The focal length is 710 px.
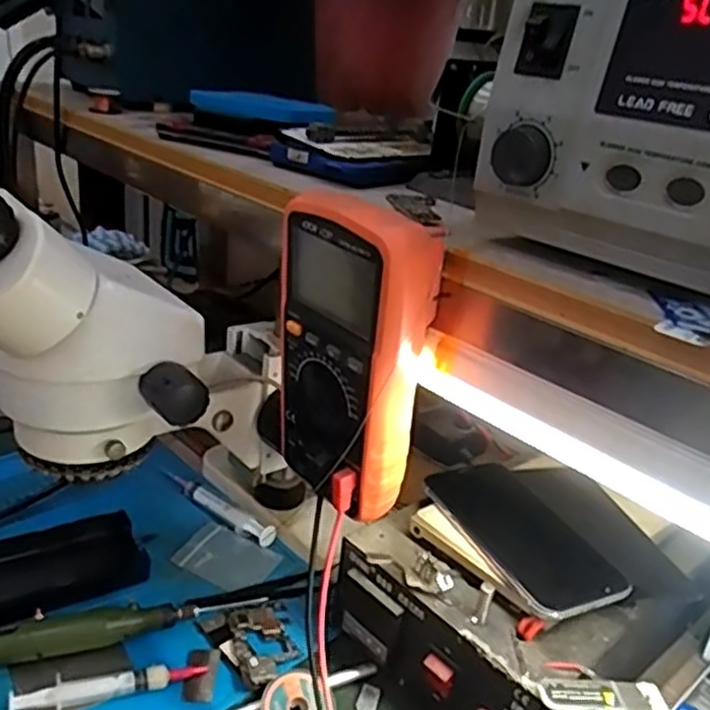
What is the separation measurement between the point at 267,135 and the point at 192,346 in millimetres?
194

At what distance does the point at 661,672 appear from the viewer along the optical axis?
50.9 cm

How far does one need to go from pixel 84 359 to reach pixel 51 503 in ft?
0.81

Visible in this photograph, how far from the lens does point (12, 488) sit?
0.62 m

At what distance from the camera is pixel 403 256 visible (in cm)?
34.1

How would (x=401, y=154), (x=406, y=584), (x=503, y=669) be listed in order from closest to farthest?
(x=503, y=669) → (x=406, y=584) → (x=401, y=154)

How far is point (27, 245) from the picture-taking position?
36.9 centimetres

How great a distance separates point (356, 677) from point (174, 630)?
0.13 meters

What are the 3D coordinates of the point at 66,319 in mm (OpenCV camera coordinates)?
(-156, -19, 388)

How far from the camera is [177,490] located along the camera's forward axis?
0.63m

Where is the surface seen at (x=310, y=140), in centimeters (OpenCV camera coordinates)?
(-3.1, -15.1, 50.3)

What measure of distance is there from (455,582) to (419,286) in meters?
0.20

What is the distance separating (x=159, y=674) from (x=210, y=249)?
699 mm

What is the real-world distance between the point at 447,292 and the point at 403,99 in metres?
0.38

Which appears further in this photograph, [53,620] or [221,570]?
[221,570]

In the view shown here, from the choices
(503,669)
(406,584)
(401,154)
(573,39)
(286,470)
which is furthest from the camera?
(286,470)

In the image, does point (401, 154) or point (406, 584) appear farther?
point (401, 154)

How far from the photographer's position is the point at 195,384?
42.6 cm

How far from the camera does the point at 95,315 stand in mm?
399

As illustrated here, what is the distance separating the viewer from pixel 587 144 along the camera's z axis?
31.8 cm

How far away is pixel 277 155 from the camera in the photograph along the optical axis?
1.702ft

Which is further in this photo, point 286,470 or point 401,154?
point 286,470

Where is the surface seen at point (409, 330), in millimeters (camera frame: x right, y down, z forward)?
(28, -13, 364)
